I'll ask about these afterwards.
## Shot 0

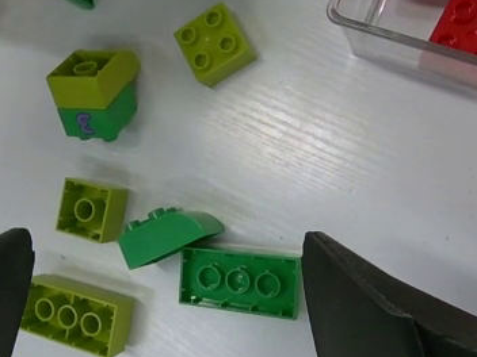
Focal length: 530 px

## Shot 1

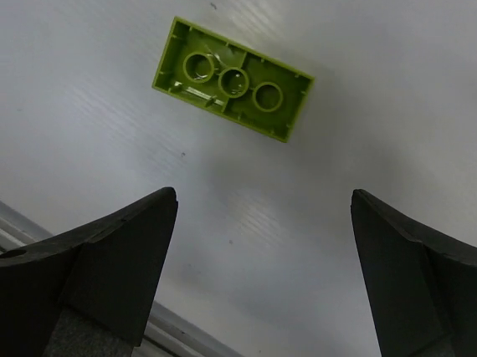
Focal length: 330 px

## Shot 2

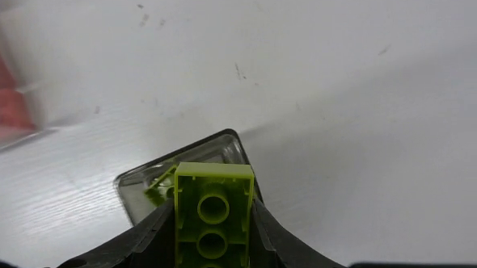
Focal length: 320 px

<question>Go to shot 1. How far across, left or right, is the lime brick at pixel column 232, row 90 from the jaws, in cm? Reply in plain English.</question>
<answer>Close to 1.3 cm left.</answer>
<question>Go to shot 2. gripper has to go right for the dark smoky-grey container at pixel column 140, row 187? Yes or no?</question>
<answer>No</answer>
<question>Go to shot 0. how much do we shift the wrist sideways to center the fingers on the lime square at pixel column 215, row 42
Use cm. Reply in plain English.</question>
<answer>Roughly 2.0 cm right.</answer>
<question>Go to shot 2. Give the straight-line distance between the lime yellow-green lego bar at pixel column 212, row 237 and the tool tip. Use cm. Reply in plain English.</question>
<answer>My estimate: 1.6 cm.</answer>
